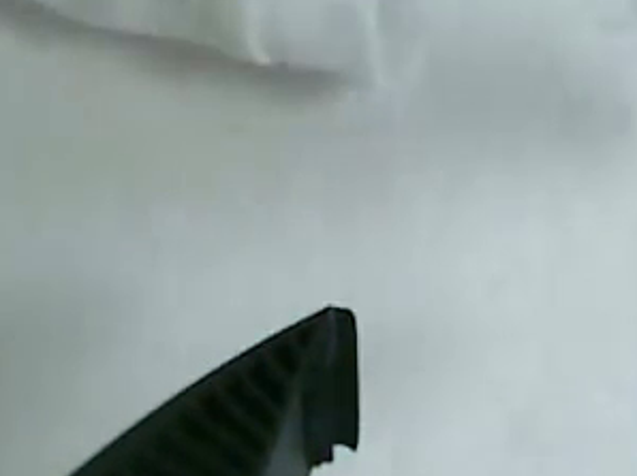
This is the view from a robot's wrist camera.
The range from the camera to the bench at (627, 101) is 6.4 inches.
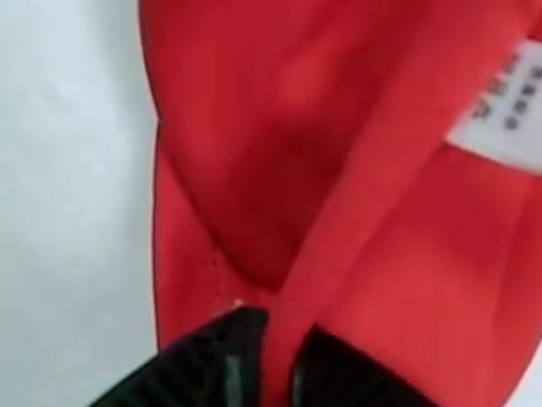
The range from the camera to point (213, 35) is 5.5 inches.
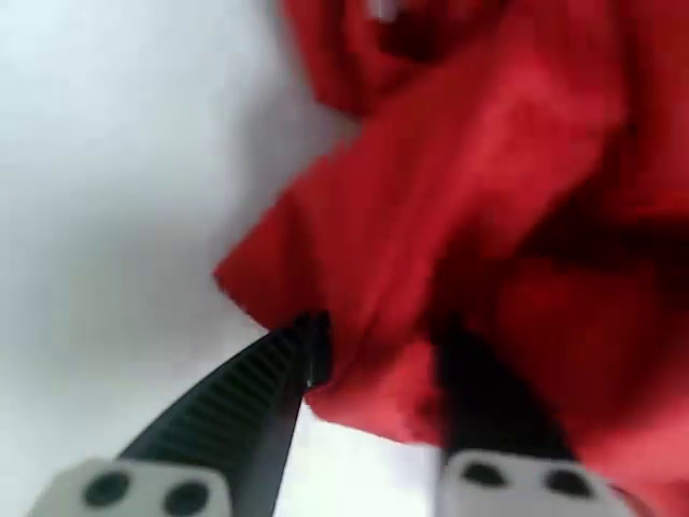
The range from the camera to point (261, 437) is 3.5 inches.
